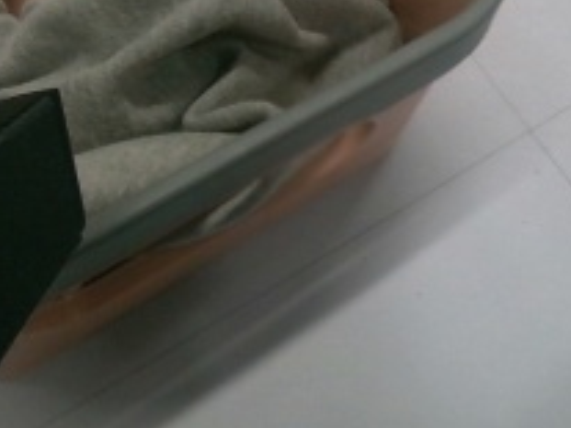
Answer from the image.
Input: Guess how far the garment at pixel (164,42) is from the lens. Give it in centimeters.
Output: About 13.3 centimeters.
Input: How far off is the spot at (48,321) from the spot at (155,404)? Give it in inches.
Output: About 2.0 inches.
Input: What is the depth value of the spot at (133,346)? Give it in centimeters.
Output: About 18.6 centimeters.
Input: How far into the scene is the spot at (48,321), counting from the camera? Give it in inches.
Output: About 5.6 inches.
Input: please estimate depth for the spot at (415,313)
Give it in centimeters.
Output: About 18.9 centimeters.
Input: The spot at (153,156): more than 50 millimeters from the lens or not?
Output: Yes.
